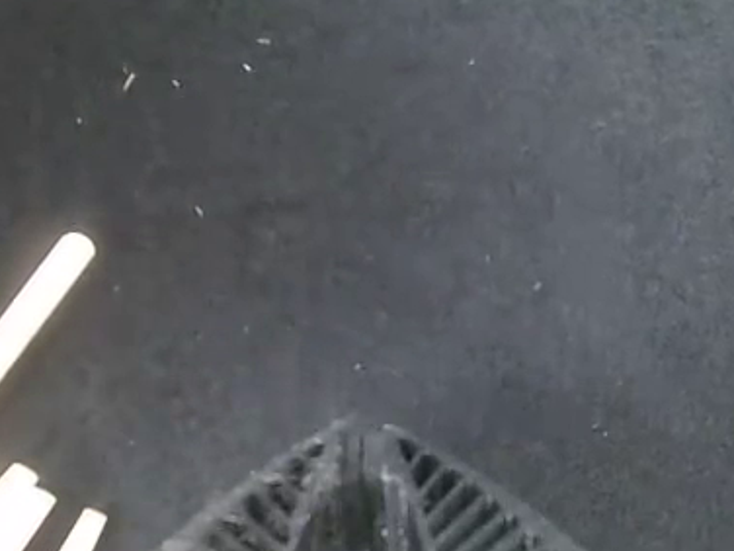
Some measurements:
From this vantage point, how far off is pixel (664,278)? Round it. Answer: 6 inches
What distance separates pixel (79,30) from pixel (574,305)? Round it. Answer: 4 inches
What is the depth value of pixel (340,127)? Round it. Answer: 7 inches
